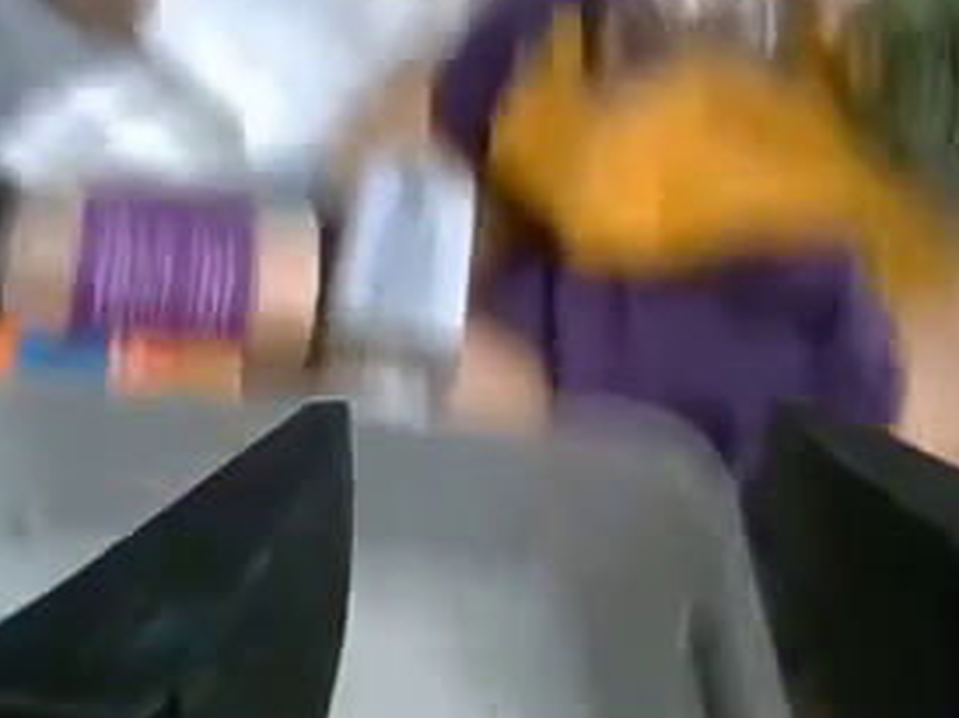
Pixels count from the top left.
the purple label at (166,264) grasp width - 4.8 centimetres
the purple cloth at (733,341) to the purple label at (166,264) dist - 19.9 centimetres
depth of the purple label at (166,264) - 32.1 centimetres
